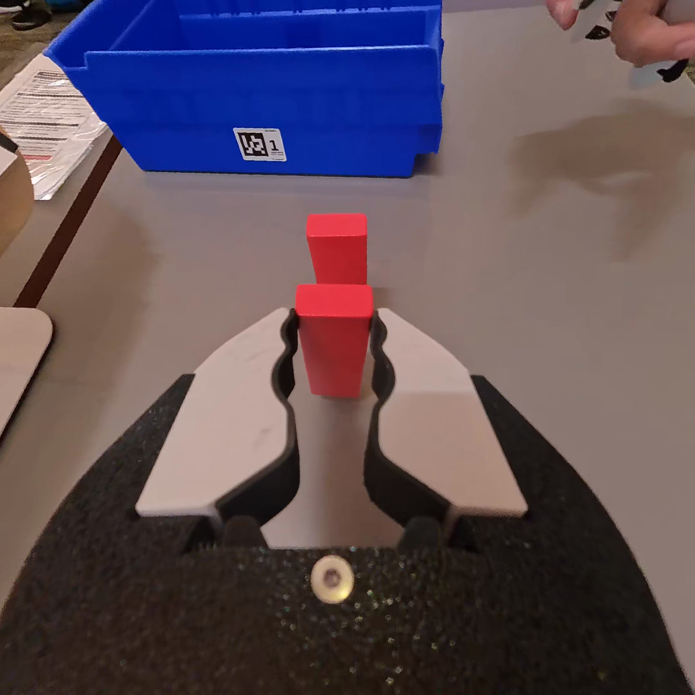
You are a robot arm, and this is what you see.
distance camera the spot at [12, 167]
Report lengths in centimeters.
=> 18.2
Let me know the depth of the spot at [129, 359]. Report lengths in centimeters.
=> 24.1
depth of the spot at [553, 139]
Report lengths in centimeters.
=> 32.7
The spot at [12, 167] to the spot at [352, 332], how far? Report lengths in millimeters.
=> 214
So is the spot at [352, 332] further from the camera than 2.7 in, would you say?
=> Yes.
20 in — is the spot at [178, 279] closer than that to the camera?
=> Yes.
